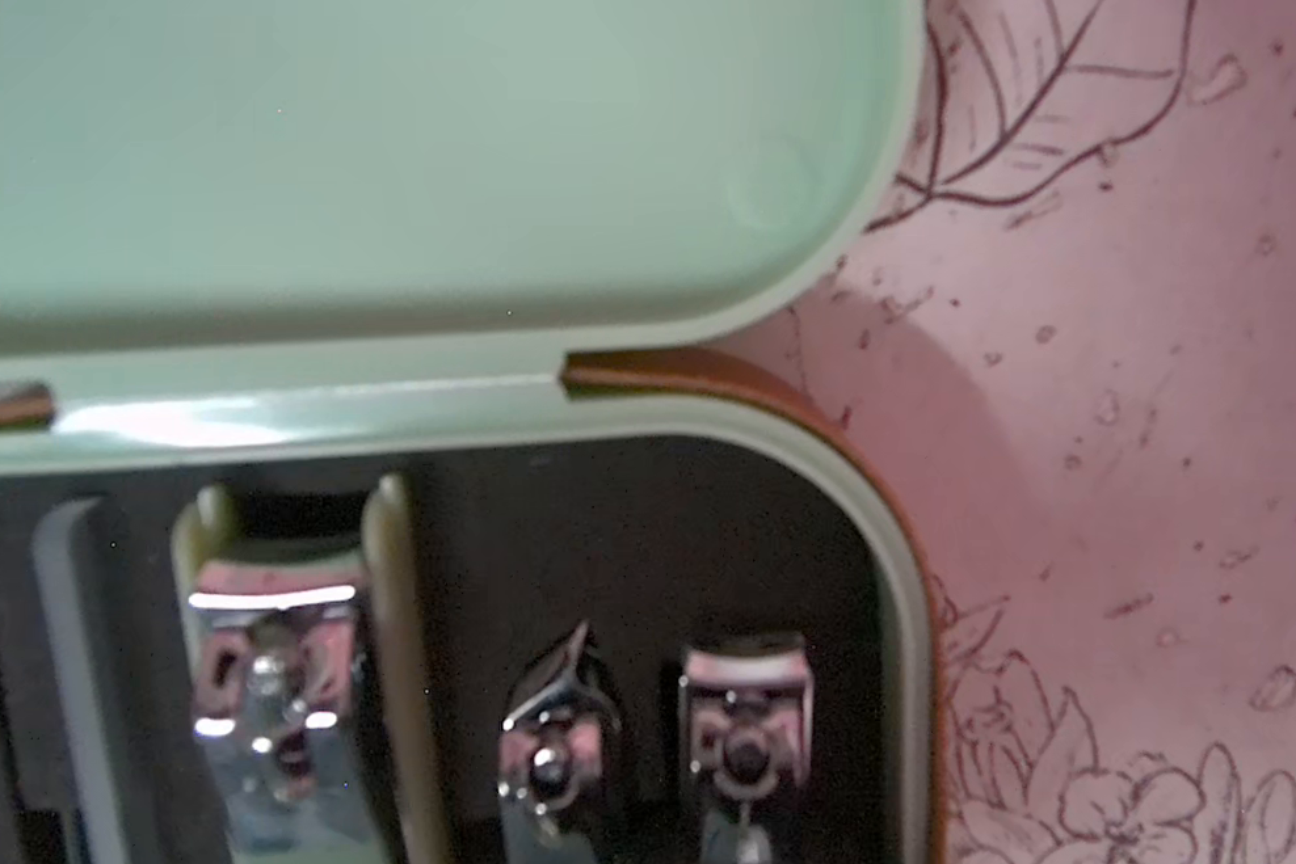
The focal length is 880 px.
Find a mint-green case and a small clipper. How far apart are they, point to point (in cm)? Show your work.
Mint-green case: pixel (248, 19), depth ≈ 8.0 cm
Small clipper: pixel (563, 757), depth ≈ 8.6 cm
Gap across the image ≈ 7.0 cm
Depth gap = 8.6 − 8.0 = 0.6 cm
Straight-line distance = √(gap across the image² + depth gap²) = √(7.0² + 0.6²) = 7.0 cm
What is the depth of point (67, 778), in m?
0.08
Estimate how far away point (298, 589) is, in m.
0.08
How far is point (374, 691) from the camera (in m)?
0.08
